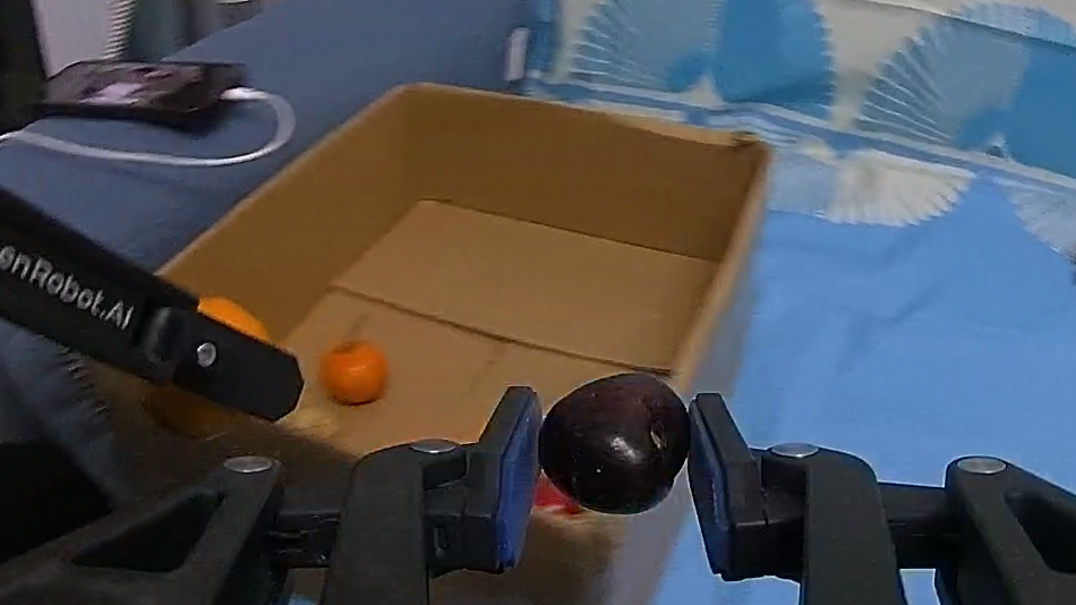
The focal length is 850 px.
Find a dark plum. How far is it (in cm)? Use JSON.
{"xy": [614, 441], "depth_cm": 13.3}
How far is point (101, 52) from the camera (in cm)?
112.7
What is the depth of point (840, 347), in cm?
57.3
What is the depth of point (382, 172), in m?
0.62
